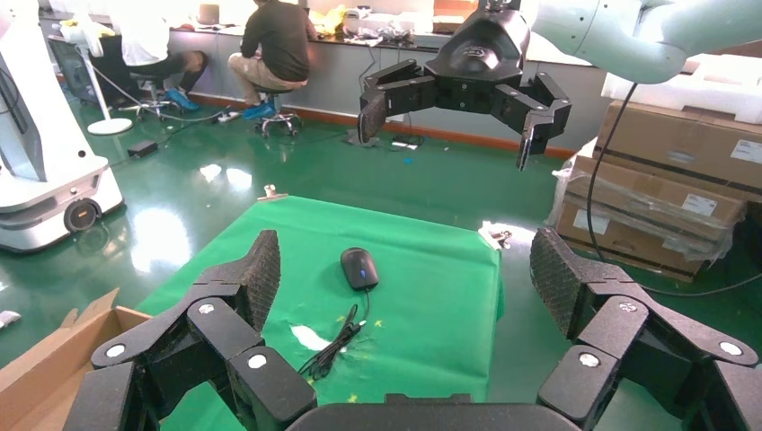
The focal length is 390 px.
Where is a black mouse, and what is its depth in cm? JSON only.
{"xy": [360, 268], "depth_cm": 72.4}
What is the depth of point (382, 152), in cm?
296.6
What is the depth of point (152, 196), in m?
2.294
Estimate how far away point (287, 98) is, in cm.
351.1
